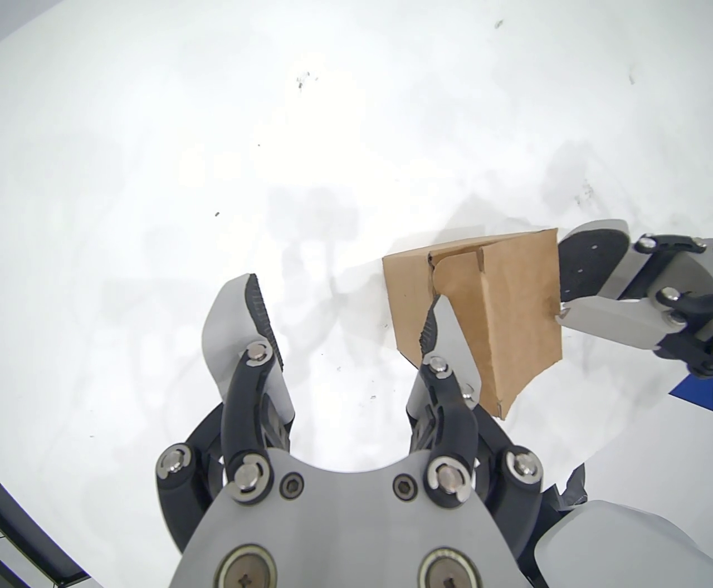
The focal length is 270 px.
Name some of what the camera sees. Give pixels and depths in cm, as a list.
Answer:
- carton (501, 301): 12.6 cm

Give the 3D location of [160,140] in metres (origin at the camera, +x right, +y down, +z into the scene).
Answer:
(-0.131, -0.112, 0.178)

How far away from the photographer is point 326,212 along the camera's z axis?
20.3 cm

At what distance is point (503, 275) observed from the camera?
0.127 m

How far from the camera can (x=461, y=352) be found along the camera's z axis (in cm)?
9.5

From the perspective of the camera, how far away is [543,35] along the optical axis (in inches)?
8.23

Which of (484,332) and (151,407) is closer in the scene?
(484,332)

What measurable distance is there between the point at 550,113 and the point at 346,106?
0.601 feet

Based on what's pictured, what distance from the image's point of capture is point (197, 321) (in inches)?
7.84

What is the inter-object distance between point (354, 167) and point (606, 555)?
1.778 feet

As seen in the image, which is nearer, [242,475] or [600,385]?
[242,475]

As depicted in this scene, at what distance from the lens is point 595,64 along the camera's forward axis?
8.68 inches

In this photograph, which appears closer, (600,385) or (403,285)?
(403,285)

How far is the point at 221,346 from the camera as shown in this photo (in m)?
0.082

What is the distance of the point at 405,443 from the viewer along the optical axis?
0.242 m

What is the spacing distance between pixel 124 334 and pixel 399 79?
28.4 centimetres

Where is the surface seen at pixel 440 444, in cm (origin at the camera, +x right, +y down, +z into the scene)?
(2.3, 3.5, 6.5)
